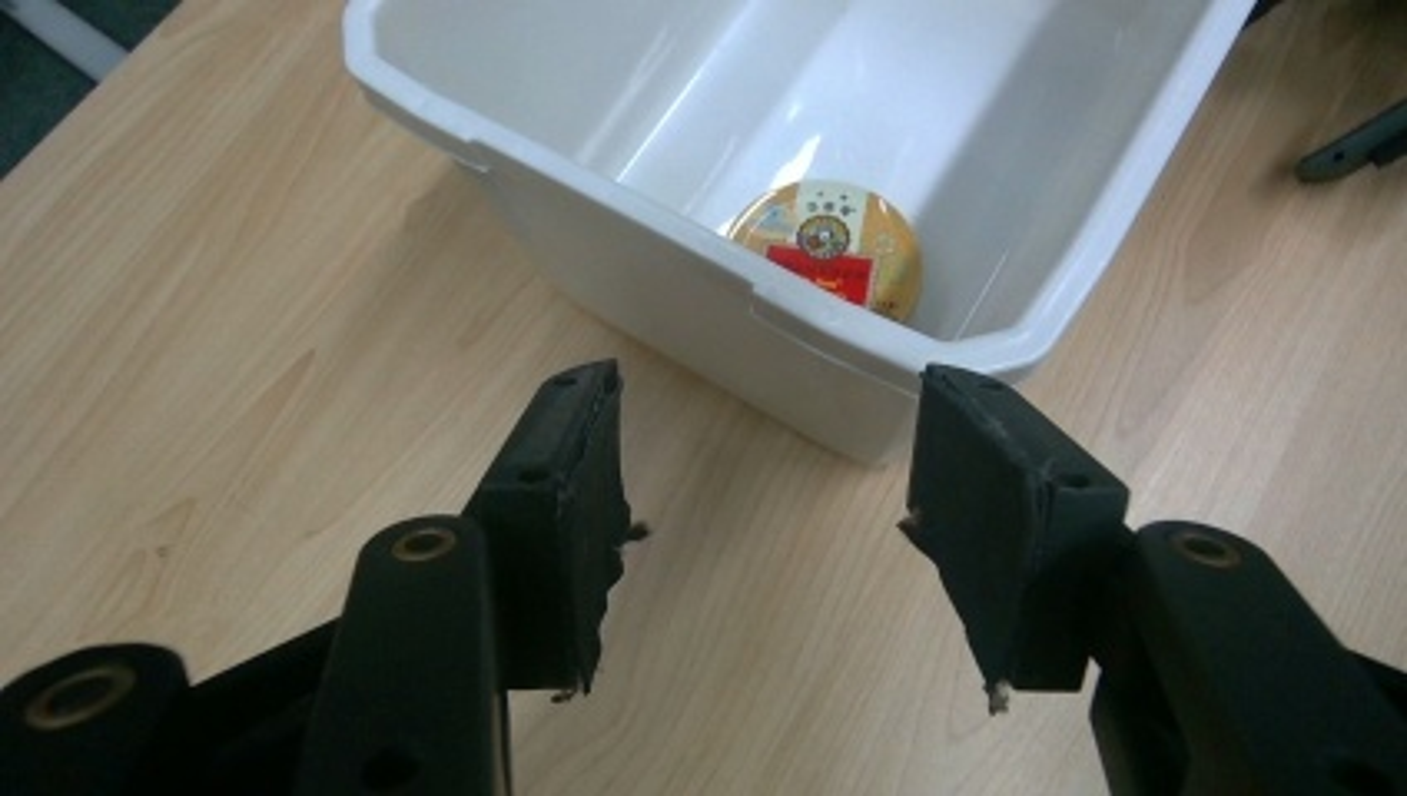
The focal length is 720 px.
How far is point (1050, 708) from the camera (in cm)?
22.4
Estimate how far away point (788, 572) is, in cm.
24.5
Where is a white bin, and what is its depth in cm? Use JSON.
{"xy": [628, 111], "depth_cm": 29.7}
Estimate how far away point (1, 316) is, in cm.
31.4
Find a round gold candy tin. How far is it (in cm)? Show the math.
Pixel: (824, 227)
Edge pixels: (766, 199), (920, 276)
Span in pixels = sqrt((920 - 766)^2 + (276 - 199)^2) = 172 px
Real span: about 6.0 cm
Distance from the camera = focal length * real span / span in pixels = 720 * 6.0 / 172 = 25.1 cm
